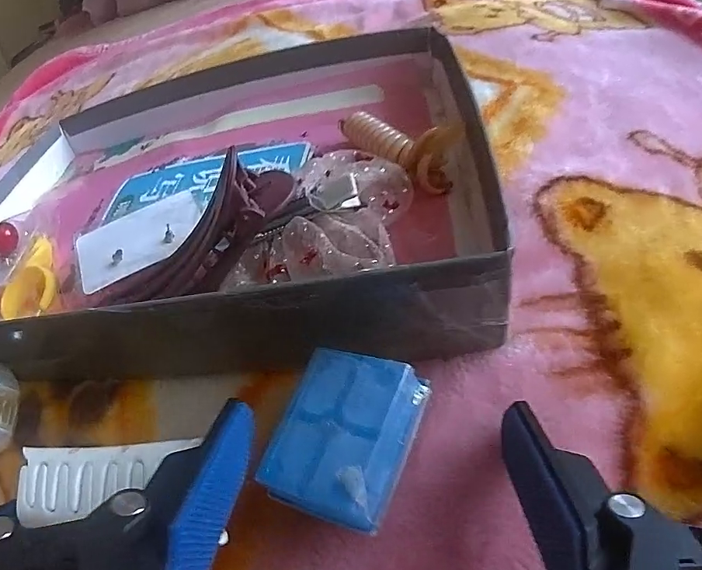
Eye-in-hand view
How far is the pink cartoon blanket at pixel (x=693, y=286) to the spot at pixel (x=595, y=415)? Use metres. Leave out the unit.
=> 0.066
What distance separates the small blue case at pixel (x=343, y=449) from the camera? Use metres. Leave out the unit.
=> 0.109
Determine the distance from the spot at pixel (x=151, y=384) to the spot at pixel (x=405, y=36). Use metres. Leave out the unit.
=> 0.253
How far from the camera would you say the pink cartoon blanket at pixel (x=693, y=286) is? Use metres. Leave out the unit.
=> 0.136
